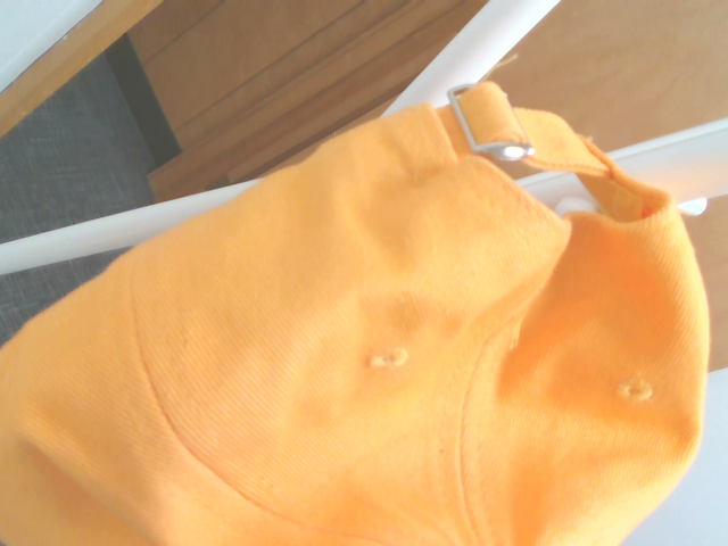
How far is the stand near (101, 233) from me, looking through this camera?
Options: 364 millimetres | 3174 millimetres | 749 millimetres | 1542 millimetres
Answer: 364 millimetres
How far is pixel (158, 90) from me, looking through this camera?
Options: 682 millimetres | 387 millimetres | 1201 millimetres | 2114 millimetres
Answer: 2114 millimetres
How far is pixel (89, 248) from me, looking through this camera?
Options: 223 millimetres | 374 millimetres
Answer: 374 millimetres
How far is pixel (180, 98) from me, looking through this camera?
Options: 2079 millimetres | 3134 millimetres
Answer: 2079 millimetres
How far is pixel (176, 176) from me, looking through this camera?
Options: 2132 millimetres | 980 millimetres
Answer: 2132 millimetres
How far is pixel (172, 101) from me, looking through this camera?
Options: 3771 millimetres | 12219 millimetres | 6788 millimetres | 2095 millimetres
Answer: 2095 millimetres
